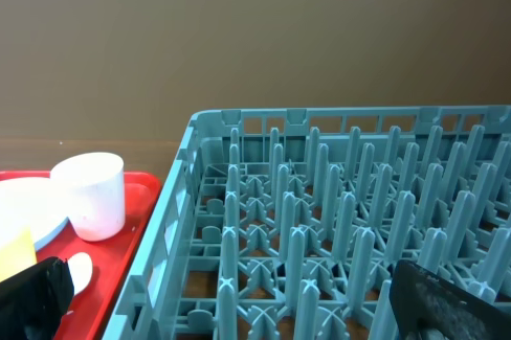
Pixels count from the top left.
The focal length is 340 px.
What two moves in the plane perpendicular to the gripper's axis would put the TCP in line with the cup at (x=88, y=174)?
Go 6.1 inches left and 4.2 inches down.
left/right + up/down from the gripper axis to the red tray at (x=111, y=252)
It's 5.0 inches left and 7.1 inches down.
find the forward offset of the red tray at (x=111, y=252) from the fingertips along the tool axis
About 8.5 inches, forward only.
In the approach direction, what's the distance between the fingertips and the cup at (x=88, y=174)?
It's 10.0 inches.
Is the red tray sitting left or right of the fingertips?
Confirmed: left.
